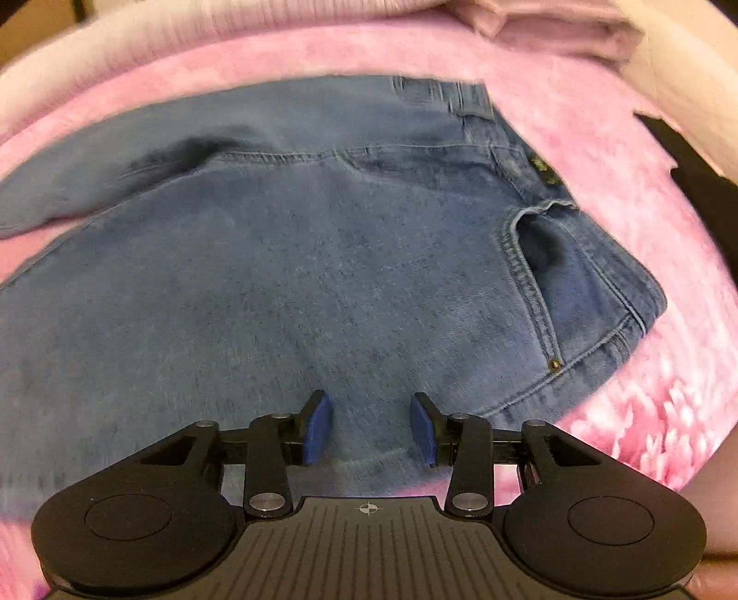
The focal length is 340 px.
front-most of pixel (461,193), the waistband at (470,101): Pixel (461,193)
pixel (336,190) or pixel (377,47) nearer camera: Pixel (336,190)
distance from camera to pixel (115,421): 5.0 inches
